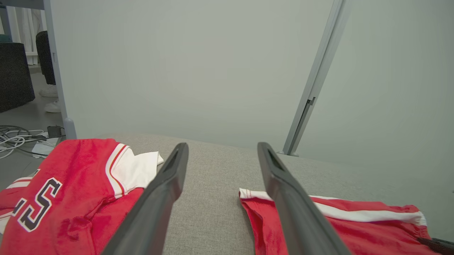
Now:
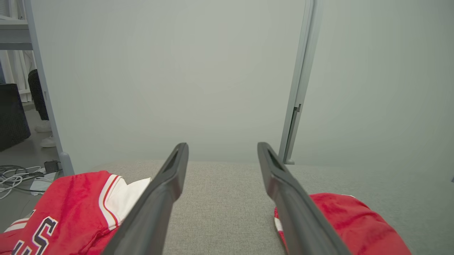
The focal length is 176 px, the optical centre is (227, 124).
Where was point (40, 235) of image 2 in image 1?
[43, 195]
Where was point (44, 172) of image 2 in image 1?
[47, 136]
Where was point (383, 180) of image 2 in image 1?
[389, 183]
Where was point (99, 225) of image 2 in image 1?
[105, 192]
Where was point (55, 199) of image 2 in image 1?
[60, 161]
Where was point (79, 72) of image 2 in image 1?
[91, 37]
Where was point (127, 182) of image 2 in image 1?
[135, 153]
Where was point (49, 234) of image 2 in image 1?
[52, 196]
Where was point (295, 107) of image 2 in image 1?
[308, 100]
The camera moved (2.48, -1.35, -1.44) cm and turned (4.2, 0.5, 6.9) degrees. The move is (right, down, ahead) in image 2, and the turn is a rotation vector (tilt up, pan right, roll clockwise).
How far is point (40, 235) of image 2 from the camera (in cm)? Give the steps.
Match in image 1: (43, 195)
Lens distortion: too large to triangulate
Estimated depth ≈ 21.1 cm
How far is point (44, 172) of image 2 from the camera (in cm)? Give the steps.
Match in image 1: (47, 136)
Lens distortion: too large to triangulate
Estimated depth ≈ 98.3 cm
